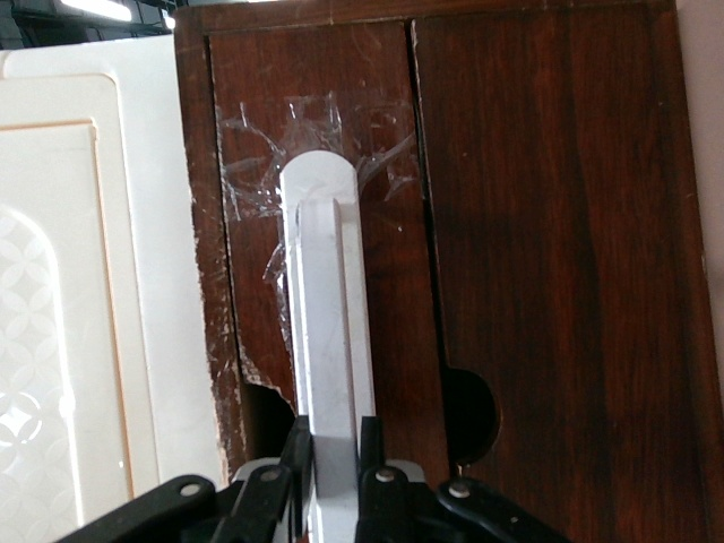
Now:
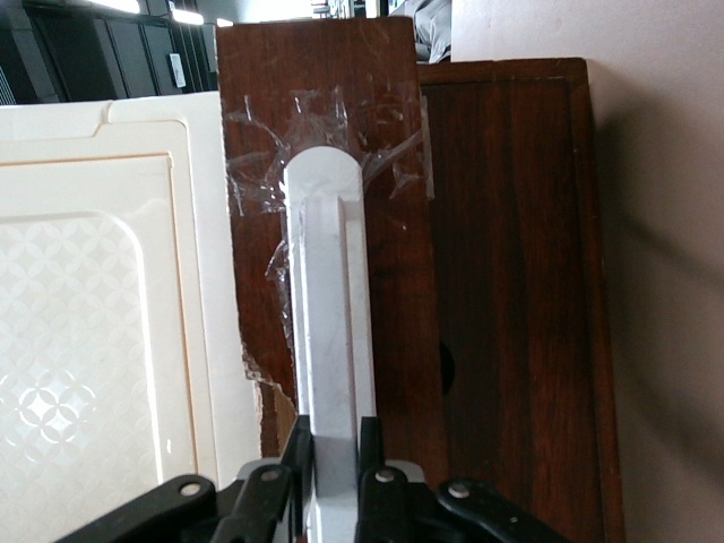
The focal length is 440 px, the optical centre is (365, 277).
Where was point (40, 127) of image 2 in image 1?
out of view
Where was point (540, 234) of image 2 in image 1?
[615, 221]
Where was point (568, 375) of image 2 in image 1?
[661, 418]
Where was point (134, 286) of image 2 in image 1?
[46, 308]
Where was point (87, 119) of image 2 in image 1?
out of view
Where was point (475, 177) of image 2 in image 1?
[523, 142]
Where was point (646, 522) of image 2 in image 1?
out of view
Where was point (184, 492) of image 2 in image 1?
on the gripper
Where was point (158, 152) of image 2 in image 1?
[77, 119]
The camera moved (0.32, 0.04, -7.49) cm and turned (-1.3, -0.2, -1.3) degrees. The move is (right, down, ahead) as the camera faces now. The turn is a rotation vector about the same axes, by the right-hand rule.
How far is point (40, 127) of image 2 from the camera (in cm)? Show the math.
Match in image 1: out of view, so can't triangulate
Depth by eye ≈ 25.5 cm
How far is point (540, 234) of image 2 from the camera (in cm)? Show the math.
Match in image 1: (615, 221)
Lens distortion: small
Corrected for the turn = (615, 221) rotated by (1.3, 0.2, 1.3) degrees = (619, 216)
Parallax in x = 619 - 540 = 79 px
Pixels from centre = 619 - 365 = 254 px
Depth = (focal length · move right - pixels from centre · move ahead) / parallax = (440 · 0.32 - 254 · (-7.49)) / 79 = (140.8 - (-1902.46)) / 79 = 2043.26 / 79 = 25.9 cm
